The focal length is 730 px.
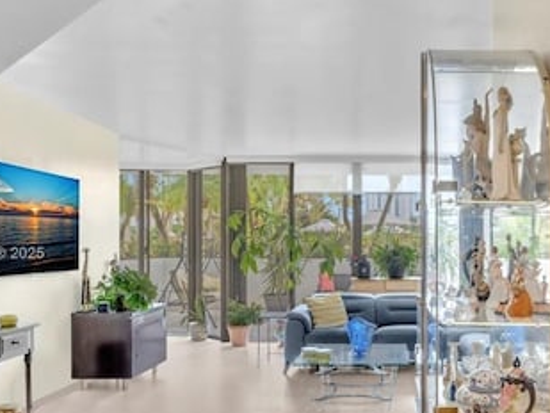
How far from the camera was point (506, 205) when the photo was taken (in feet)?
7.19

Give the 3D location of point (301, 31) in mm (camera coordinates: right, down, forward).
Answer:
(152, -924, 3940)

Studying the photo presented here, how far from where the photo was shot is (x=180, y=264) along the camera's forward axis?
10.5m

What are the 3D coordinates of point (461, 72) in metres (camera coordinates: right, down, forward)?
(0.59, -0.43, 2.27)

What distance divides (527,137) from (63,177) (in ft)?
16.9

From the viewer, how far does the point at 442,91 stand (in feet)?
7.52

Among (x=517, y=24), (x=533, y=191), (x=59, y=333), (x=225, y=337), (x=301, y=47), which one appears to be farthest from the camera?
(x=225, y=337)

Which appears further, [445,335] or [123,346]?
[123,346]

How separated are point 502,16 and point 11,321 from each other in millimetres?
3926

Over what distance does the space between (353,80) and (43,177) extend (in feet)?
8.95

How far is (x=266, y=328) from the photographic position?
387 inches

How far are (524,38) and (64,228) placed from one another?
486 centimetres

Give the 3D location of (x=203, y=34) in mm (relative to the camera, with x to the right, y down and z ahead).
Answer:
(-362, -907, 4039)

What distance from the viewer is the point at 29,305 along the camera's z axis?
6.08 metres

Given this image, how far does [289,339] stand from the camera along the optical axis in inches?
284

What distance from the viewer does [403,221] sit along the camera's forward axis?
10.1 m

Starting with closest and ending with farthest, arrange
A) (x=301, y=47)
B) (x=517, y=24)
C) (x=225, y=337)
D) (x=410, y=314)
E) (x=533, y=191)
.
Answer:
(x=533, y=191)
(x=517, y=24)
(x=301, y=47)
(x=410, y=314)
(x=225, y=337)

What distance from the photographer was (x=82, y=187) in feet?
23.5

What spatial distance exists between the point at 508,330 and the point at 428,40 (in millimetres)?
2300

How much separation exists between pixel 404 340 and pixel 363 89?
3026 mm

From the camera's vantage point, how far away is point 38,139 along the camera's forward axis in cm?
635

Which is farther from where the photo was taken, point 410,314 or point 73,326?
point 410,314

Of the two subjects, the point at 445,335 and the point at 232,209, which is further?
the point at 232,209
